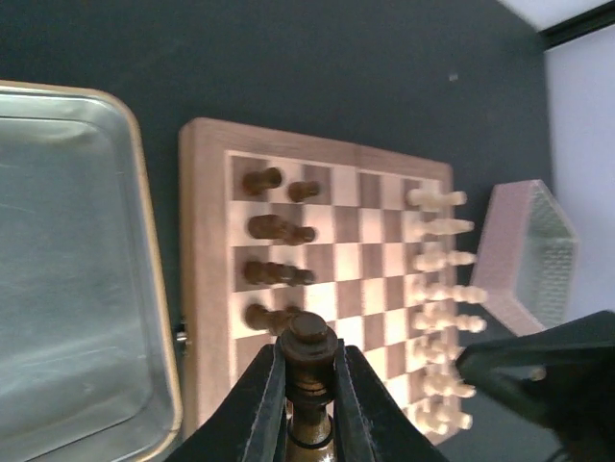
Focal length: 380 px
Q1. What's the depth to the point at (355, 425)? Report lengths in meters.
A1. 0.057

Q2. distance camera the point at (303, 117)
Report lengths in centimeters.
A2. 32.0

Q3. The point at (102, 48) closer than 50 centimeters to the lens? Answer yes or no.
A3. Yes

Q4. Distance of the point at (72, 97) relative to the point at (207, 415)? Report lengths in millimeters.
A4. 194

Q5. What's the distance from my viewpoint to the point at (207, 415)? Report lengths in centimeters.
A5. 23.5

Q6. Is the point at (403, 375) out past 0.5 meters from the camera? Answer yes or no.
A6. No

